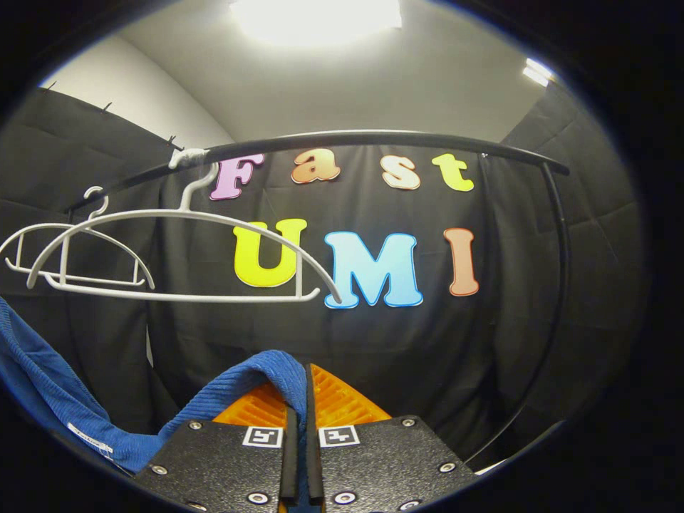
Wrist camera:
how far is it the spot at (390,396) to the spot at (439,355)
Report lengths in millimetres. Roughly 259mm.
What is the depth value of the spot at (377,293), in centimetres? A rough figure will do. Depth: 80cm.
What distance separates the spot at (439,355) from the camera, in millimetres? The camera is 756mm from the spot at (439,355).
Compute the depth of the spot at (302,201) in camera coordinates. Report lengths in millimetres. That's 940mm.
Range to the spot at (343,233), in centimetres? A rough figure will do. Close to 88cm.
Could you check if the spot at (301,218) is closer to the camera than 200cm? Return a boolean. True
